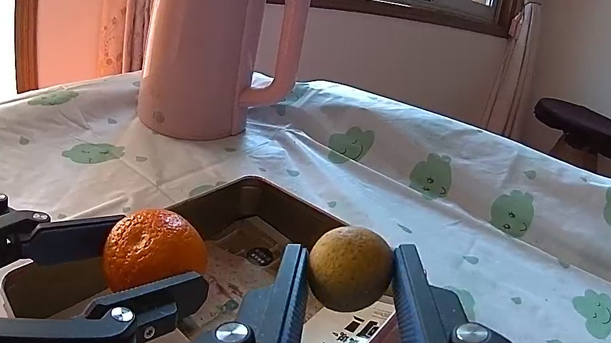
Operator: Judging by the photo, is the small yellow-green round fruit @ <350, 261> more to the left or more to the right than the mandarin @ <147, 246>?
Robot: right
Operator: Does the small yellow-green round fruit @ <350, 261> have a width above 1 cm?
Robot: yep
